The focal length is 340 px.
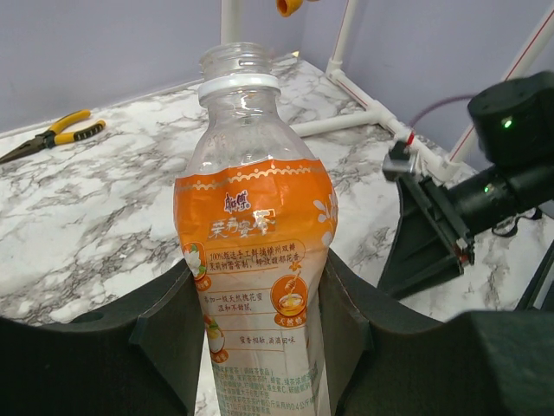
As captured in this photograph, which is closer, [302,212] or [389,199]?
[302,212]

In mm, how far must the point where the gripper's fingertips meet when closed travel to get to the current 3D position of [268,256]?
46

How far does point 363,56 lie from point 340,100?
13.5 centimetres

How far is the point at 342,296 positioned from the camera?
0.299 ft

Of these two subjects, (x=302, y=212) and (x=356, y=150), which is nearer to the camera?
(x=302, y=212)

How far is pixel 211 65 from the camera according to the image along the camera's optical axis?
0.119 metres

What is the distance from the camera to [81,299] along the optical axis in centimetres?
38.8

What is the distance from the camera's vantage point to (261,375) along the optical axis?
0.364 ft

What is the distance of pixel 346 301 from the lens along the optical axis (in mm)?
88

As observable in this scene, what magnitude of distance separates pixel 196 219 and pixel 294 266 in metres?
0.035

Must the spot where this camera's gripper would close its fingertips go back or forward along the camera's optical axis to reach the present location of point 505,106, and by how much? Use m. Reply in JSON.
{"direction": "forward", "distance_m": 0.141}

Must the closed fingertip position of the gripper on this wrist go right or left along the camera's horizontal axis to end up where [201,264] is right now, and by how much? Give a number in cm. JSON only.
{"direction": "left", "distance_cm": 1.9}

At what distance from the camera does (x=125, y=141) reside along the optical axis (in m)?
0.574

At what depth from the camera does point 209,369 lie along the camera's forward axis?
0.366m

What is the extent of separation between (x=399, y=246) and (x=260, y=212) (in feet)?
0.906

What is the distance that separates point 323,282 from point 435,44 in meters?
0.746

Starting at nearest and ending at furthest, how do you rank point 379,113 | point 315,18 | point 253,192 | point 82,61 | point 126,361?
1. point 126,361
2. point 253,192
3. point 82,61
4. point 379,113
5. point 315,18

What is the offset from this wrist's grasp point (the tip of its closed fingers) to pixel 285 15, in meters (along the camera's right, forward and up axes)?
(0.012, 0.172, 0.207)

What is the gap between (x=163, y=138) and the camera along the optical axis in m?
0.596

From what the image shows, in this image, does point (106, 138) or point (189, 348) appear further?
point (106, 138)

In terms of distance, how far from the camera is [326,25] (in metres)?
0.844

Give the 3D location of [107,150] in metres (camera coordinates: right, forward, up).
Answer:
(-0.282, 0.552, 0.101)

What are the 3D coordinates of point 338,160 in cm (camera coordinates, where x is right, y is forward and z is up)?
(10.9, 63.9, 9.7)

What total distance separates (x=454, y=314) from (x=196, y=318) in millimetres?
455

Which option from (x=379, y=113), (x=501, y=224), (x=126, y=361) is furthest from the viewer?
(x=379, y=113)

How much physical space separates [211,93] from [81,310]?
0.364 metres

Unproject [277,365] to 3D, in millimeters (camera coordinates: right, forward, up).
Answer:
(-1, 110, -50)
